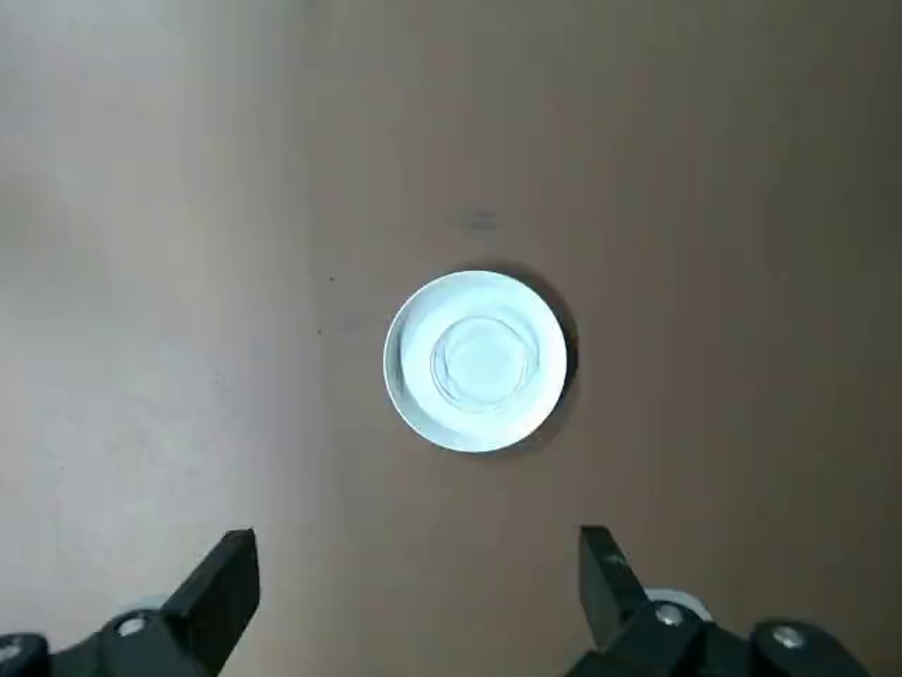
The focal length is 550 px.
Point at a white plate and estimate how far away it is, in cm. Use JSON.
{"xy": [474, 360], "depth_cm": 56.5}
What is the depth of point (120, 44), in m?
0.531
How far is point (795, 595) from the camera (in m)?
0.593
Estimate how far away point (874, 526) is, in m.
0.582
